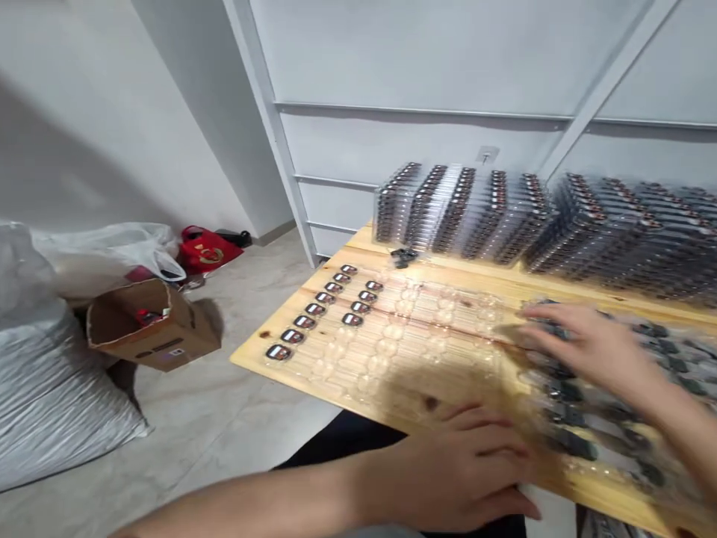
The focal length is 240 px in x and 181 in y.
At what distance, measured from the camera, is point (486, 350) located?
0.365 metres

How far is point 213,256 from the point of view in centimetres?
155.6

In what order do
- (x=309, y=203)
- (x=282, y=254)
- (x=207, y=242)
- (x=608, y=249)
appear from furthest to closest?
(x=282, y=254), (x=207, y=242), (x=309, y=203), (x=608, y=249)

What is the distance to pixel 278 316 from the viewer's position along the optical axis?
42.5cm

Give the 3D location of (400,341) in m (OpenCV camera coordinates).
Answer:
(0.069, 0.155, 0.381)

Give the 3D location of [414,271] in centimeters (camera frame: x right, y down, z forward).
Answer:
(12.4, 0.9, 51.5)

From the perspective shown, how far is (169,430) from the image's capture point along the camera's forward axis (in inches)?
36.67

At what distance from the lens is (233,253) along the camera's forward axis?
1.676 metres

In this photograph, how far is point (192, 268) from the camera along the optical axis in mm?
1563

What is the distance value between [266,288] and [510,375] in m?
1.534

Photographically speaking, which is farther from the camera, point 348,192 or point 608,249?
point 348,192

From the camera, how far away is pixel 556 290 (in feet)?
1.543

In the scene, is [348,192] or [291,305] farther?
[348,192]

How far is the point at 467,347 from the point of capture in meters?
0.369

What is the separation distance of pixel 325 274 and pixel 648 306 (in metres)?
0.623

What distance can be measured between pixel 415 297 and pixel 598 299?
369 millimetres

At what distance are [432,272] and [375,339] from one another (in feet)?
0.768

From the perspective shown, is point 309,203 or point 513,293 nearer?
point 513,293

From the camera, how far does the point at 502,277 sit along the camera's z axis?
0.499m

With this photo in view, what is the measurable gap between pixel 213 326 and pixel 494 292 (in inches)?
49.43

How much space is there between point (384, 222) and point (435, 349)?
0.370m

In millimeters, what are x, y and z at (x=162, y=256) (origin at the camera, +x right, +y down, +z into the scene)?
(-1025, -83, 1307)

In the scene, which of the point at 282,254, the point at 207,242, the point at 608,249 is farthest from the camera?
the point at 282,254
